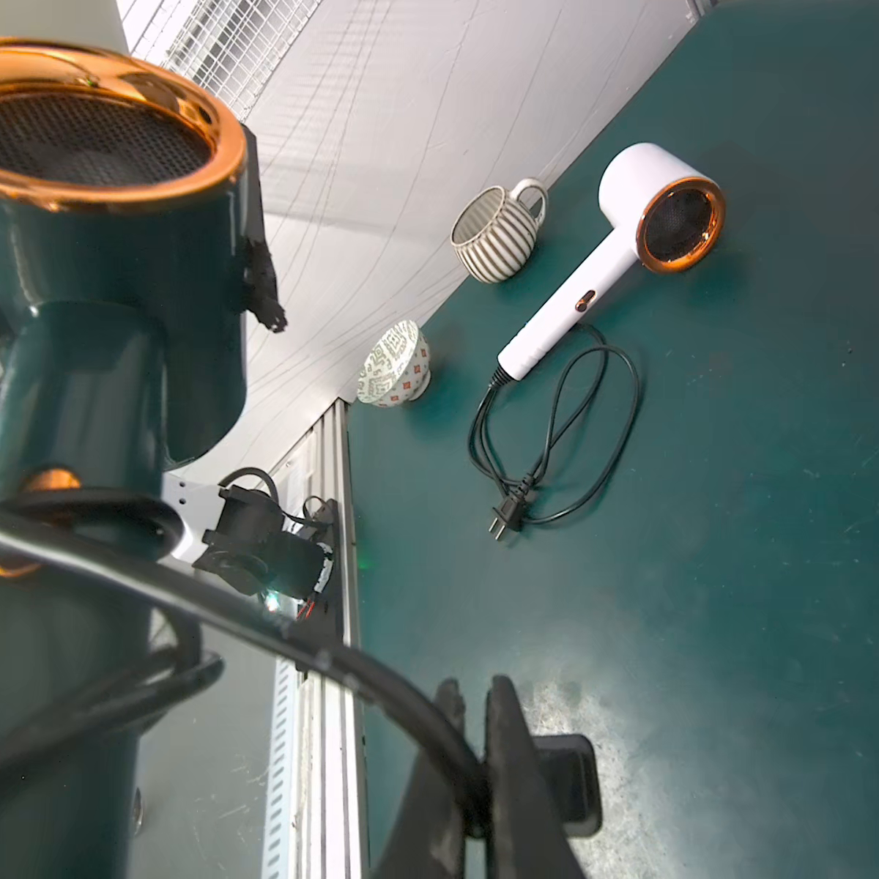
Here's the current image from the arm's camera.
In the direction the fingers point, how far is the white hair dryer ahead of the jaws?
A) 195mm
B) 426mm
B)
To center the gripper on the white hair dryer, go left or right?
A) right
B) left
A)
